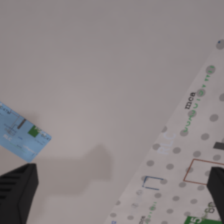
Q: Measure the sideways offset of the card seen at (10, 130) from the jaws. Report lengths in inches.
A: 4.9 in to the left
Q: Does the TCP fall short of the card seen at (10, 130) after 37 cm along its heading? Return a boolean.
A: False
